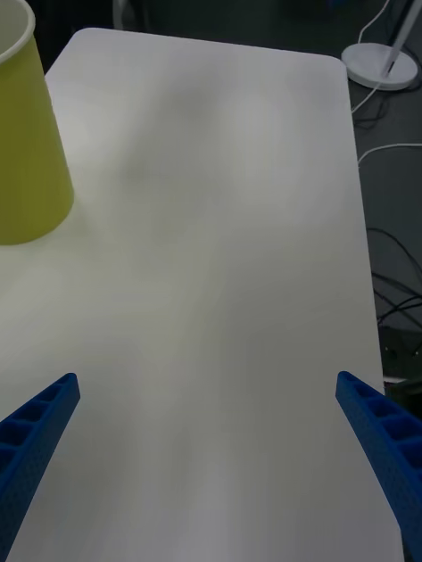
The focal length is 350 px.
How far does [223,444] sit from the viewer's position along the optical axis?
354 millimetres

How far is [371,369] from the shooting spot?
0.401m

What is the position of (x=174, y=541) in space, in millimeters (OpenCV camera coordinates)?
(-33, 234, 309)

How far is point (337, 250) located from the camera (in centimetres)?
49.3

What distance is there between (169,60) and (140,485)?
78.9 cm

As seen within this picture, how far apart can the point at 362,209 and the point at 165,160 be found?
323 mm

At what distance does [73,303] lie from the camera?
43.2 cm

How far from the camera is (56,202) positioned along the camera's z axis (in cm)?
46.9

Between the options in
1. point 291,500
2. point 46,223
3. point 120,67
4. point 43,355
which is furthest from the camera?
point 120,67

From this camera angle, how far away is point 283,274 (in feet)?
1.533

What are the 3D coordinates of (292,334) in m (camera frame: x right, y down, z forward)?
(0.097, 0.064, 0.421)

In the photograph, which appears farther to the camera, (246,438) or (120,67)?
(120,67)

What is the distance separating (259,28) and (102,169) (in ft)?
8.648

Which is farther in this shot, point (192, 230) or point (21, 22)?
point (192, 230)

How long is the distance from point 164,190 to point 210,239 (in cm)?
11.8

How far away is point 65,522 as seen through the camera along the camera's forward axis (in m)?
0.314

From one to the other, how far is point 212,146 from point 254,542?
0.549 m

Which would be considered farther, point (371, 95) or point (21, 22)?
point (371, 95)

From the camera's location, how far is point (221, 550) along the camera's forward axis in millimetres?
307

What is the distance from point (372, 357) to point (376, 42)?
2946mm

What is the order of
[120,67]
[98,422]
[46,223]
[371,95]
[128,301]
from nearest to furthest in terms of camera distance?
[98,422] → [128,301] → [46,223] → [120,67] → [371,95]

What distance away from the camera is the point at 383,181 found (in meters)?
1.798

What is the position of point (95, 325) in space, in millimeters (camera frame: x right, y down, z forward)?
(-139, 53, 418)
